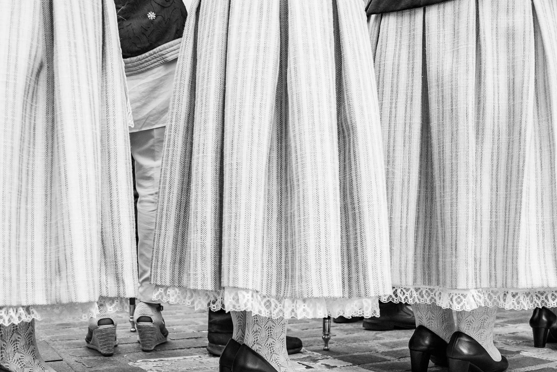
Looking through the camera, pixel (297, 196) is about 152 centimetres away.
Behind pixel (464, 260), at a greater camera distance, sits the white trousers @ (145, 201), by 56 centimetres.
Looking through the camera, pixel (261, 158) is about 151 centimetres away.
